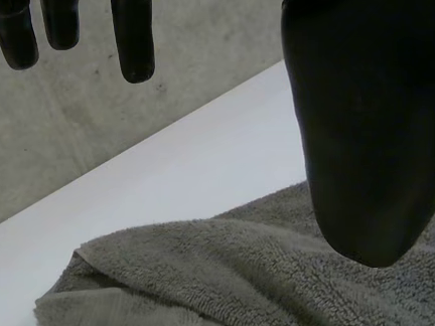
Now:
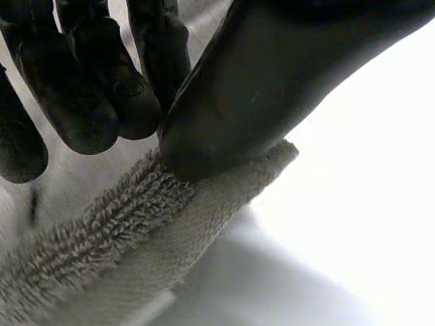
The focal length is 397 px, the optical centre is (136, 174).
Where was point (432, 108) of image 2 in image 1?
out of view
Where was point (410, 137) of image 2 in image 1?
out of view
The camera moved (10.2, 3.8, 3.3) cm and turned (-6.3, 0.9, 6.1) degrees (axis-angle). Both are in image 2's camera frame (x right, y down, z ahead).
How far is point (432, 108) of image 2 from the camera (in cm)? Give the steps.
In image 1: out of view, so can't triangulate
Estimated depth ≈ 31.9 cm
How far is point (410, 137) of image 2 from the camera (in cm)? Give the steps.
In image 1: out of view, so can't triangulate
Estimated depth ≈ 30.6 cm
